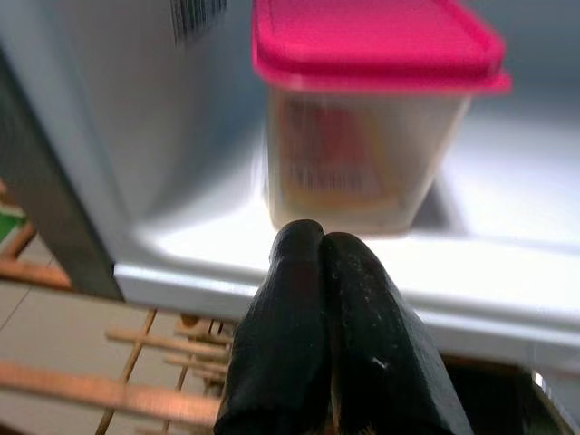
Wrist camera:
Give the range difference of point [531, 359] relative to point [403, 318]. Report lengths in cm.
7.8 cm farther.
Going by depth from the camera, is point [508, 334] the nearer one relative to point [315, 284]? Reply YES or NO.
NO
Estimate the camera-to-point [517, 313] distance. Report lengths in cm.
Approximately 13.4 cm.
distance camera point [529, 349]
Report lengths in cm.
Roughly 13.7 cm.
